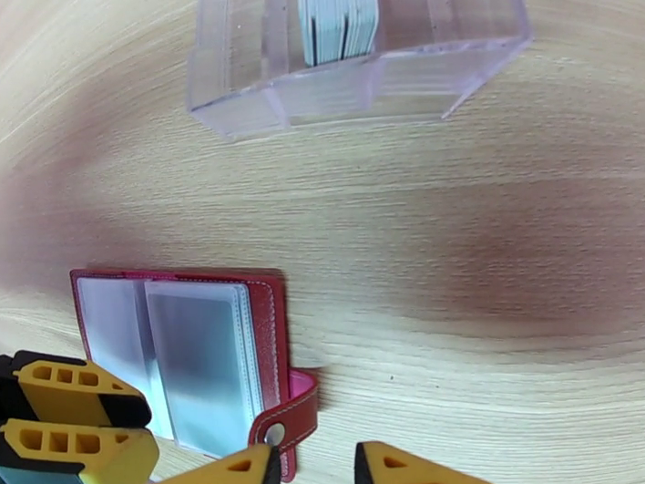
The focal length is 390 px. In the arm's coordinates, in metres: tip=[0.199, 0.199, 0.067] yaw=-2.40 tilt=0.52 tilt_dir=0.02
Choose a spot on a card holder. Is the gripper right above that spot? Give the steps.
Card holder: pixel (197, 340)
Where the gripper would land: (383, 370)
Offset right in the picture: about -0.086 m
Offset up in the picture: about 0.004 m
Picture right, in the arm's axes = (cos(yaw), sin(yaw)) = (cos(-2.40), sin(-2.40)) = (-0.737, -0.675)
Picture up, in the arm's axes = (-sin(yaw), cos(yaw)) = (0.675, -0.737)
Move = offset right * picture right + offset up * picture up = -0.086 * (-0.737, -0.675) + 0.004 * (0.675, -0.737) = (0.066, 0.055) m
New position = tip + move = (0.199, 0.199) + (0.066, 0.055) = (0.265, 0.254) m
Distance to move = sqrt(0.066^2 + 0.055^2) = 0.086 m
Lined up (within 0.02 m)? 0.086 >= 0.02, so no
